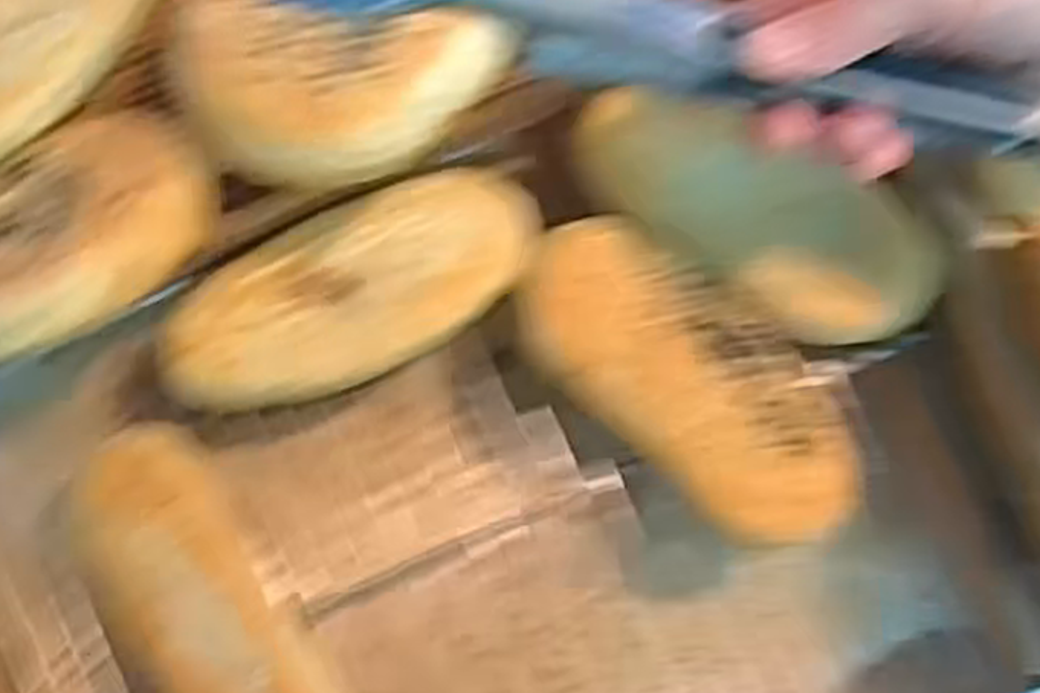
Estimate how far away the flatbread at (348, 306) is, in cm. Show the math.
Edge pixels: (164, 387), (535, 201)
Real size: about 17.0 cm
Apparent size = sqrt((535 - 164)^2 + (387 - 201)^2) = 415 px
Focal length: about 1210 px
Distance from the camera = focal length * real size / apparent size = 1210 * 17.0 / 415 = 49.6 cm
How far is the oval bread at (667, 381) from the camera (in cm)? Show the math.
Edge pixels: (535, 251), (851, 517)
Real size: about 16.3 cm
Apparent size = sqrt((851 - 535)^2 + (517 - 251)^2) = 413 px
Distance from the camera = focal length * real size / apparent size = 1210 * 16.3 / 413 = 47.8 cm
